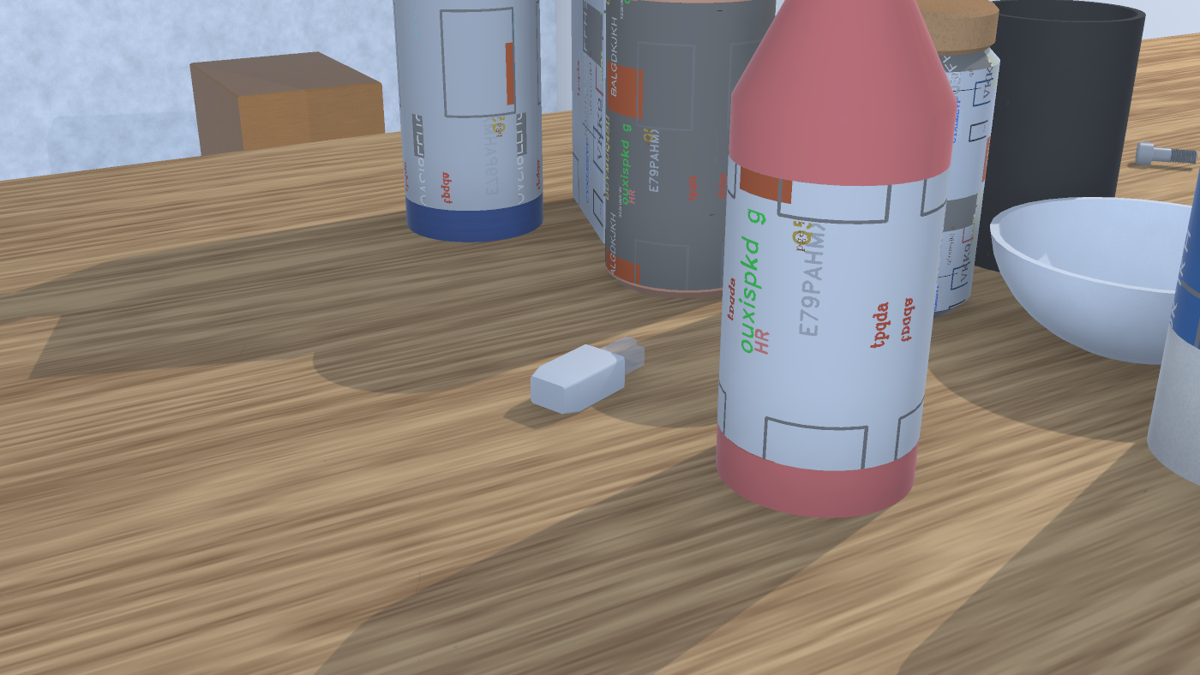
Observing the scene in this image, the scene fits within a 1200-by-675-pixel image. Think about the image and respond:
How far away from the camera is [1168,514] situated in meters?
0.34

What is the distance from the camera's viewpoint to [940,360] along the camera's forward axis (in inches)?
17.44

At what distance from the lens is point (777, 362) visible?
33.1 centimetres

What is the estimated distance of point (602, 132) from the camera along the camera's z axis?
0.54 meters

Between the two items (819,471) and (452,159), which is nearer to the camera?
(819,471)

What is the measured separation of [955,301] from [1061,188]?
79mm

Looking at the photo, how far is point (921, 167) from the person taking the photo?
309 mm

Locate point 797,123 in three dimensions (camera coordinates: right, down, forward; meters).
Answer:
(0.049, -0.053, 0.305)

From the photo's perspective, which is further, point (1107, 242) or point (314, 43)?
point (314, 43)

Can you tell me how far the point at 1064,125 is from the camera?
0.50 meters

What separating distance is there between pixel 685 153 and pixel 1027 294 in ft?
0.44

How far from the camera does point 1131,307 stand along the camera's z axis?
1.331 feet

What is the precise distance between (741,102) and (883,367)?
80 millimetres

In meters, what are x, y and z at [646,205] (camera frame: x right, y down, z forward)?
(0.018, -0.052, 0.484)

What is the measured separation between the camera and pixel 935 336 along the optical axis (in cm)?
46.3

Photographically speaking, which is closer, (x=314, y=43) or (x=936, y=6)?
(x=936, y=6)

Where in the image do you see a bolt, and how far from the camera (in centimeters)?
(1162, 154), 68.2 centimeters

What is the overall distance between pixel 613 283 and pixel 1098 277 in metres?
0.20
